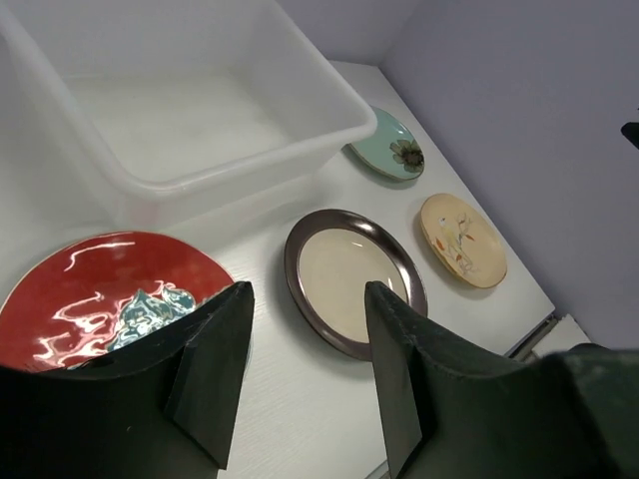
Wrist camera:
In camera coordinates, point (288,313) has a depth of 46.7 cm.
Looking through the camera, point (203,427) is about 9.1 cm away.
Of point (99,404) and point (227,49), the one sitting further away is point (227,49).
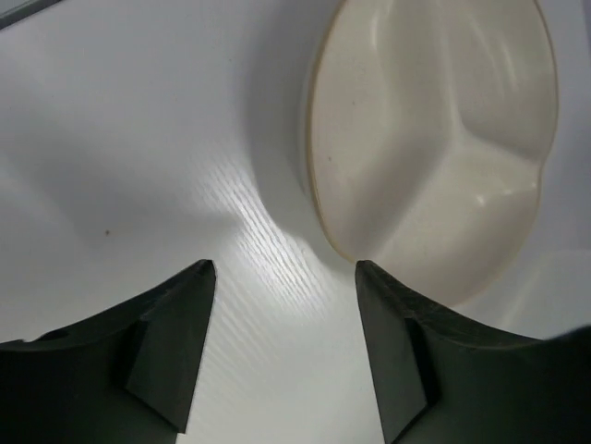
In camera coordinates, point (570,51) has a depth of 31.8 cm.
Looking through the camera, point (429,118) is about 20.6 cm away.
Of point (63,317) and point (151,402), the one sitting further away is point (63,317).
